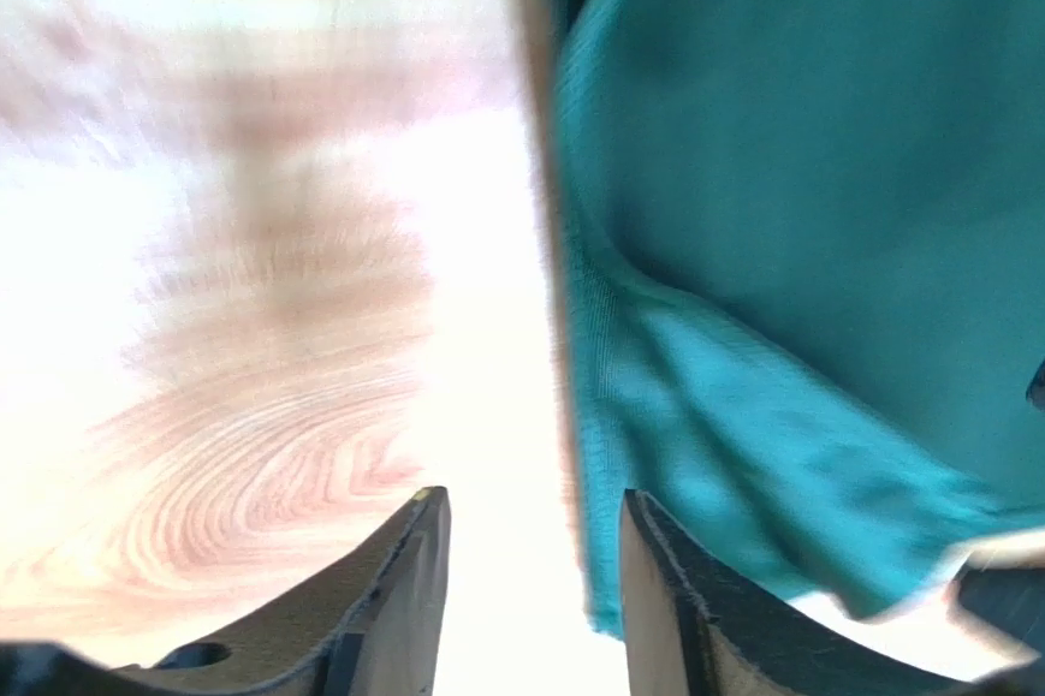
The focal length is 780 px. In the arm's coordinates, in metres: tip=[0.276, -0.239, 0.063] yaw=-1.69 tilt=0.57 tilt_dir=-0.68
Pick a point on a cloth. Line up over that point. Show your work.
Cloth: at (897, 166)
Where the gripper would land: (458, 393)
Gap right in the picture ≈ 0.127 m
Gap up in the picture ≈ 0.055 m
Picture right, in the arm's axes = (cos(yaw), sin(yaw)) = (cos(-1.69), sin(-1.69)) = (-0.119, -0.993)
Picture up, in the arm's axes = (-sin(yaw), cos(yaw)) = (0.993, -0.119)
Move = gap right * picture right + gap up * picture up = 0.127 * (-0.119, -0.993) + 0.055 * (0.993, -0.119) = (0.040, -0.133) m
New position = tip + move = (0.276, -0.239) + (0.040, -0.133) = (0.316, -0.372) m
Distance to move = sqrt(0.040^2 + (-0.133)^2) = 0.139 m
Lined up before the move (within 0.02 m)? 0.139 >= 0.02, so no
